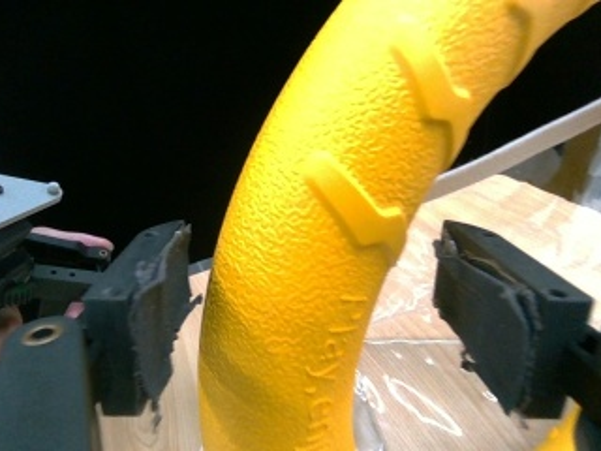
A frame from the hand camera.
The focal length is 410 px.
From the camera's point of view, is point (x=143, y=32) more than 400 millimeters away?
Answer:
Yes.
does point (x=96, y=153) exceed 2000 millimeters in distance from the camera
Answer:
No.
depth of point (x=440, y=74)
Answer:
82 millimeters.
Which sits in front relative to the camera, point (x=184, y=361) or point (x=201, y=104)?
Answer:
Point (x=184, y=361).
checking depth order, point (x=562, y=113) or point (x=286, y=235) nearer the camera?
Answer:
Point (x=286, y=235).
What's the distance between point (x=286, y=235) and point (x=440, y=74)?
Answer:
46 millimeters.
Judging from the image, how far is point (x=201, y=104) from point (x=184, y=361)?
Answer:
794 millimeters.
